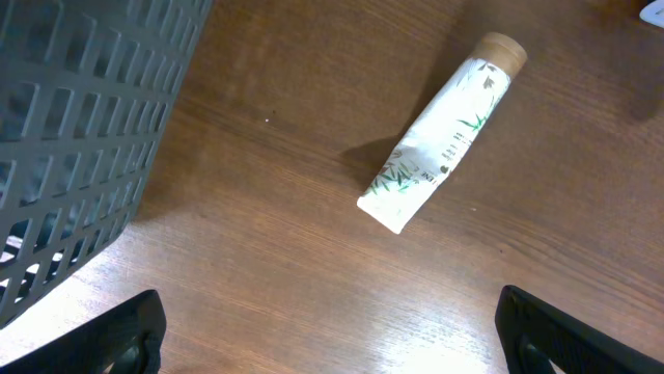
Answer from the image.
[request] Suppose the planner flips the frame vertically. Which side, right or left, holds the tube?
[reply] Right
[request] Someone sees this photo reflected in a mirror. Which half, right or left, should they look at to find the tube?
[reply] Left
